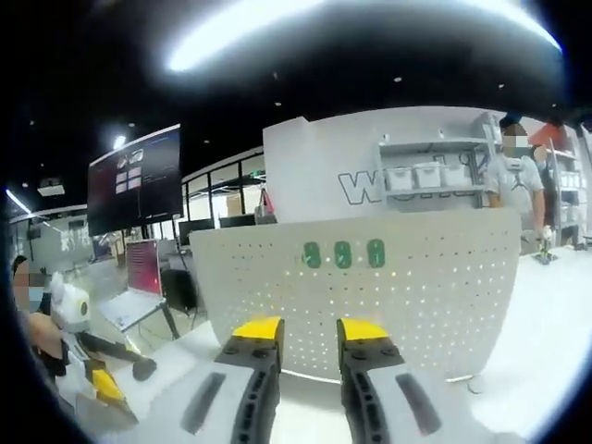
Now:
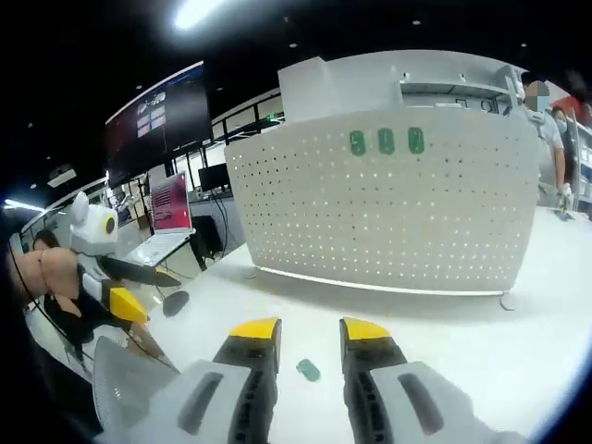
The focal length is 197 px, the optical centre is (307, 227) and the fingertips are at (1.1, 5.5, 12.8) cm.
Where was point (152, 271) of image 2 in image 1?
[123, 349]
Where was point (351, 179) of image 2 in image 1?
[310, 284]
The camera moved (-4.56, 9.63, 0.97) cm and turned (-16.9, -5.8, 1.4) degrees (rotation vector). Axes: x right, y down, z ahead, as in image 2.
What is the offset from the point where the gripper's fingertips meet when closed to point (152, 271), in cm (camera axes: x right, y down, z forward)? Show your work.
In image 1: (123, 349)
Lens distortion: too large to triangulate
Estimated depth ≈ 22.5 cm
Right of the camera ≈ -23.9 cm
Down from the camera ≈ 6.8 cm
Offset = (right, down, depth) - fingertips = (-23.9, 6.8, 22.5) - (1.1, 5.5, 12.8) = (-25.0, 1.3, 9.7) cm
Between the fingers? no
